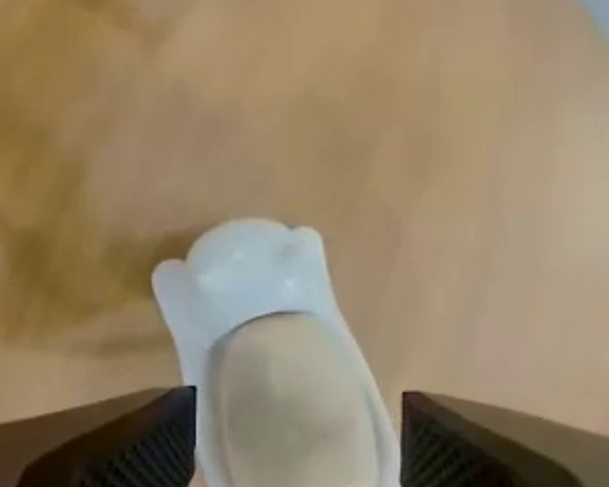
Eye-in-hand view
Which one is more in the foreground, the point at (22,315) or the point at (563,85)?
That would be the point at (22,315).

Which one is more in the foreground, the point at (116,338) or the point at (445,140)?
That would be the point at (116,338).

depth of the point at (83,22)
16.0 centimetres, roughly.

